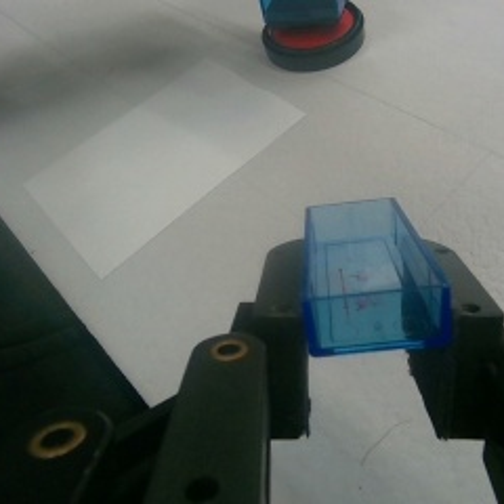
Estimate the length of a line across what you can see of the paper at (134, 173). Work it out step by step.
Actual span ~ 14.5 cm
Endpoints: (61, 232), (246, 84)
Apparent span = sqrt((246 - 61)**2 + (232 - 84)**2) = 237 px
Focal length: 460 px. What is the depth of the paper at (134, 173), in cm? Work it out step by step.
Depth = focal length * actual span / apparent span = 460 * 14.5 / 237 = 28.1 cm
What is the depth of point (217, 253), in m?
0.227
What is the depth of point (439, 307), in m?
0.075
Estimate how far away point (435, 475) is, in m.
0.159
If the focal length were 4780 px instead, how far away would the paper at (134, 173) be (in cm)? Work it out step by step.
Depth = focal length * actual span / apparent span = 4780 * 14.5 / 237 = 292.4 cm
